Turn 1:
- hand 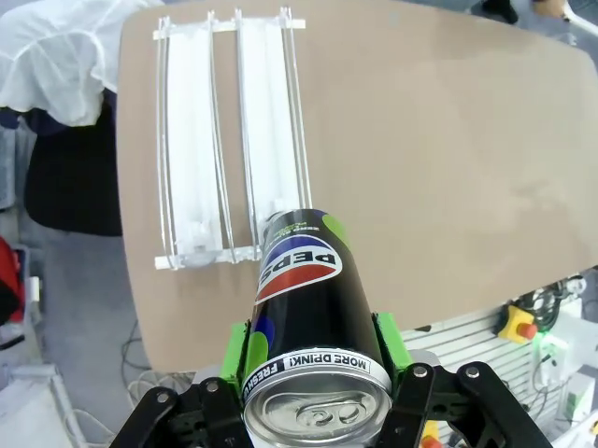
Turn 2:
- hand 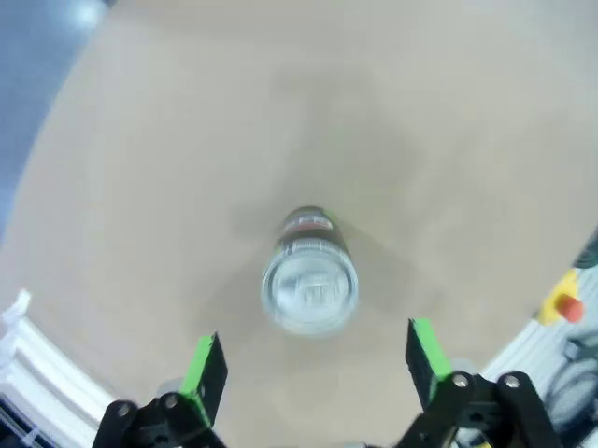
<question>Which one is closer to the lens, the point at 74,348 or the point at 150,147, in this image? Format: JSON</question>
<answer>{"value": "point at 150,147"}</answer>
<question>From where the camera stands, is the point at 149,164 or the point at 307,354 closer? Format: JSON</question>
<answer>{"value": "point at 149,164"}</answer>
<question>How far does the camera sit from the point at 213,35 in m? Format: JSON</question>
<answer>{"value_m": 0.269}</answer>
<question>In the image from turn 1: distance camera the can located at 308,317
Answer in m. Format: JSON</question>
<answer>{"value_m": 0.111}</answer>
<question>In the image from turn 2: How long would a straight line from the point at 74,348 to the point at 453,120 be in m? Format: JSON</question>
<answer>{"value_m": 0.518}</answer>
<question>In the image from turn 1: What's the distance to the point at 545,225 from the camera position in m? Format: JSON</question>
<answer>{"value_m": 0.575}</answer>
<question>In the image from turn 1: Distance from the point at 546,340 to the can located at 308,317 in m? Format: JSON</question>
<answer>{"value_m": 0.919}</answer>
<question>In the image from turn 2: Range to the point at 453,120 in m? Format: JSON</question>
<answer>{"value_m": 0.284}</answer>
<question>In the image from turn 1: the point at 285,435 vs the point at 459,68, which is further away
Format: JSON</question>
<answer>{"value": "point at 459,68"}</answer>
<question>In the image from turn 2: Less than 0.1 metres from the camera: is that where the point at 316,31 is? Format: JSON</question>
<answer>{"value": false}</answer>
